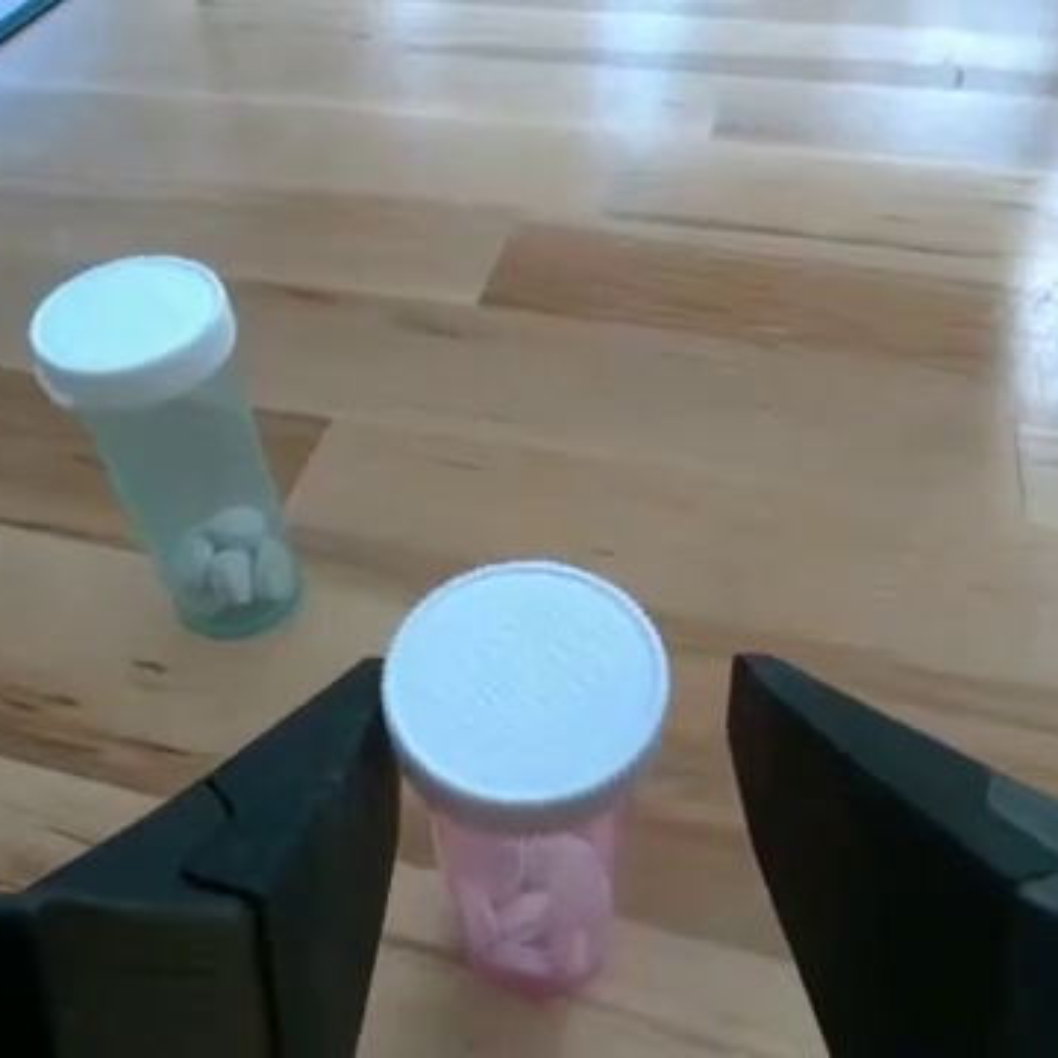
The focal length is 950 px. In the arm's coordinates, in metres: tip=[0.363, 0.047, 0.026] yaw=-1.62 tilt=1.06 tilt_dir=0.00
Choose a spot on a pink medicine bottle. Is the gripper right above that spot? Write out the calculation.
Pink medicine bottle: at (521, 880)
Spot straight below the gripper: (584, 690)
Gap right in the picture ≈ -0.007 m
Gap up in the picture ≈ -0.020 m
Picture right, in the arm's axes = (cos(yaw), sin(yaw)) = (cos(-1.62), sin(-1.62)) = (-0.049, -0.999)
Picture up, in the arm's axes = (-sin(yaw), cos(yaw)) = (0.999, -0.049)
Move = gap right · picture right + gap up · picture up = -0.007 · (-0.049, -0.999) + (-0.020) · (0.999, -0.049) = (-0.020, 0.008) m
Goal = tip + move = (0.363, 0.047) + (-0.020, 0.008) = (0.343, 0.055) m
Length of the move = √((-0.020)² + 0.008²) = 0.022 m
Lined up (within 0.02 m)? 0.022 ≥ 0.02, so no
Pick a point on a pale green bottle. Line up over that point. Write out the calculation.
Pale green bottle: at (183, 442)
Spot straight below the gripper: (584, 690)
Gap right in the picture ≈ -0.053 m
Gap up in the picture ≈ 0.038 m
Picture right, in the arm's axes = (cos(yaw), sin(yaw)) = (cos(-1.62), sin(-1.62)) = (-0.049, -0.999)
Picture up, in the arm's axes = (-sin(yaw), cos(yaw)) = (0.999, -0.049)
Move = gap right · picture right + gap up · picture up = -0.053 · (-0.049, -0.999) + 0.038 · (0.999, -0.049) = (0.041, 0.051) m
Goal = tip + move = (0.363, 0.047) + (0.041, 0.051) = (0.404, 0.098) m
Length of the move = √(0.041² + 0.051²) = 0.065 m
Lined up to begin with (within 0.02 m)? 0.065 ≥ 0.02, so no
